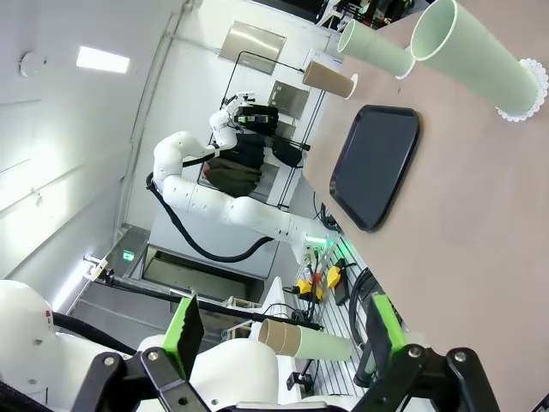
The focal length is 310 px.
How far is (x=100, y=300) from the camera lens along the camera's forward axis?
3199 mm

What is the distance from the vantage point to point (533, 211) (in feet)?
0.838

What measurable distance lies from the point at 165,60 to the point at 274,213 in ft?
12.888

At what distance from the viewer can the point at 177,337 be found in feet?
0.322

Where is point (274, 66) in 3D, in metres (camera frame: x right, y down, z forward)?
(-0.017, -2.081, 4.041)

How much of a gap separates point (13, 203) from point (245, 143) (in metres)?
2.996

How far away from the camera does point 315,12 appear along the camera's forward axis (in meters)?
3.837

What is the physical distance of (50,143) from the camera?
205.1 centimetres

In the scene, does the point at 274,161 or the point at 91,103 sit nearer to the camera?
the point at 91,103

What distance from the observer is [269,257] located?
14.376ft

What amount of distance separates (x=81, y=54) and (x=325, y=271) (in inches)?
100.38

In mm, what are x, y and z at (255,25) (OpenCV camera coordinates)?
(-283, -2673, 3836)

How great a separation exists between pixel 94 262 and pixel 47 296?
91.2 centimetres

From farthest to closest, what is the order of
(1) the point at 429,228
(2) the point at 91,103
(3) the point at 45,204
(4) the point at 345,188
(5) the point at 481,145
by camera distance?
(2) the point at 91,103 → (3) the point at 45,204 → (4) the point at 345,188 → (1) the point at 429,228 → (5) the point at 481,145

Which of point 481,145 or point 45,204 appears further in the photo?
point 45,204

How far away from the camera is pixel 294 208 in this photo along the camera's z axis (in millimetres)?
4477

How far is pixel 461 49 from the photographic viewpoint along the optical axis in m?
0.241

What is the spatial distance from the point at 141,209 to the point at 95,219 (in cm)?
110.9

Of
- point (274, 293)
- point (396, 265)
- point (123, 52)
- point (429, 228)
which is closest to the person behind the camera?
point (429, 228)

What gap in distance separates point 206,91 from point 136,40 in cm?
136.9

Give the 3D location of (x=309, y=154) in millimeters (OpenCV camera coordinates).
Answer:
(137, -242, 1239)

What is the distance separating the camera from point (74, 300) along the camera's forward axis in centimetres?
284.6

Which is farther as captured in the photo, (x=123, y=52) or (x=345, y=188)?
(x=123, y=52)
